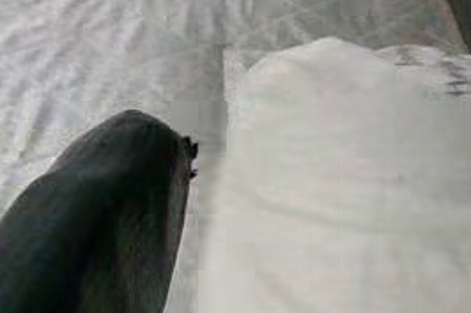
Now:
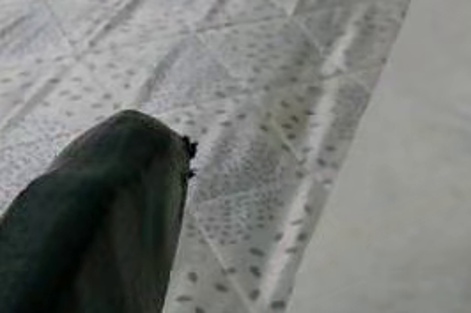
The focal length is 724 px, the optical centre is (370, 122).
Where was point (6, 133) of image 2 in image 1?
out of view
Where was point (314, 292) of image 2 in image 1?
out of view
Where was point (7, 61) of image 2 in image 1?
out of view
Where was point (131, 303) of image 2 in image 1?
on the gripper
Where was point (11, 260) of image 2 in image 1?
on the gripper
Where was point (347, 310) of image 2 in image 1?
out of view
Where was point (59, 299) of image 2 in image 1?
on the gripper
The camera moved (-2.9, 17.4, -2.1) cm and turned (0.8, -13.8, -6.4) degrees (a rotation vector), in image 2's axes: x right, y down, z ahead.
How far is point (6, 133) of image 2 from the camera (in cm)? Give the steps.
Match in image 1: out of view, so can't triangulate
Depth ≈ 48.7 cm
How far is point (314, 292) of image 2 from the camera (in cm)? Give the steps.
Match in image 1: out of view, so can't triangulate
Depth ≈ 32.4 cm
